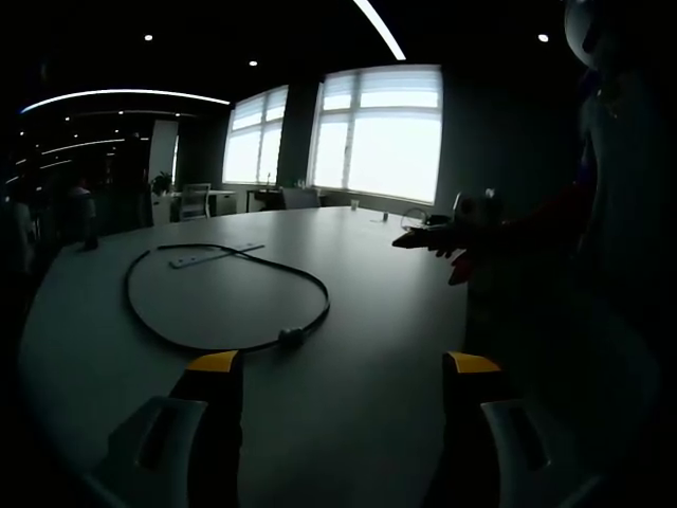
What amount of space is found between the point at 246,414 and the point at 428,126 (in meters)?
2.75

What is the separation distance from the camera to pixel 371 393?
20.0 centimetres

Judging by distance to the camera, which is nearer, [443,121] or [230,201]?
[443,121]

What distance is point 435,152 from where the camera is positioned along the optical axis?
2.14m

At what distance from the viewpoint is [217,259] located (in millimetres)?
505

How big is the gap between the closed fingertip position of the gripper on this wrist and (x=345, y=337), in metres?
0.18

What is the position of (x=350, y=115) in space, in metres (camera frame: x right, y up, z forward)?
(0.115, 1.892, 2.585)

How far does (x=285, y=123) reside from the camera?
313.9cm

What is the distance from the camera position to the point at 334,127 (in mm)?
2753

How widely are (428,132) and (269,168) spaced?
2.70 m

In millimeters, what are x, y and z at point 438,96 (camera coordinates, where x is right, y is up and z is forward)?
(1116, 1850, 1927)

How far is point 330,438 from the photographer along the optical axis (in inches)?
5.69

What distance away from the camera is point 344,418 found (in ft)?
0.55

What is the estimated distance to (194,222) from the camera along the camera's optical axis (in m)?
0.89

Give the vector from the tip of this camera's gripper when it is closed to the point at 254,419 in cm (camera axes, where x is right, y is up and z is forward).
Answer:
(-8.2, -8.8, 3.4)

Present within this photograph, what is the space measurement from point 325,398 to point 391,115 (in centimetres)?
287.7

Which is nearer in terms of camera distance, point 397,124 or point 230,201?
point 397,124

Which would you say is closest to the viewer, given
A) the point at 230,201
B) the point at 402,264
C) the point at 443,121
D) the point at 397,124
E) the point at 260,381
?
the point at 260,381

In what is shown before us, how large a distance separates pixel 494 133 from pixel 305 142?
8.358ft

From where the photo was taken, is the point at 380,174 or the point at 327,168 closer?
the point at 380,174

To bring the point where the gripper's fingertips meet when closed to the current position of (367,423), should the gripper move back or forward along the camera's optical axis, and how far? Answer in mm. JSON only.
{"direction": "forward", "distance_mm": 47}

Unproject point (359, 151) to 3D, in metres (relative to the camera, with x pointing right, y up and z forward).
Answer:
(0.218, 1.341, 2.643)

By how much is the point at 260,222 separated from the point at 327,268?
61.9 centimetres

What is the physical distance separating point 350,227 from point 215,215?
296.0cm

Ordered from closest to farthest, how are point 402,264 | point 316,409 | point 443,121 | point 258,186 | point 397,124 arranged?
point 316,409, point 402,264, point 443,121, point 397,124, point 258,186

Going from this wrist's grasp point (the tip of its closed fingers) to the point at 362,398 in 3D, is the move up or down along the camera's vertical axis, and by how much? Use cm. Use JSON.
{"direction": "down", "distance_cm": 8.5}

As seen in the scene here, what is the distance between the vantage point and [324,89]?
2.69 metres
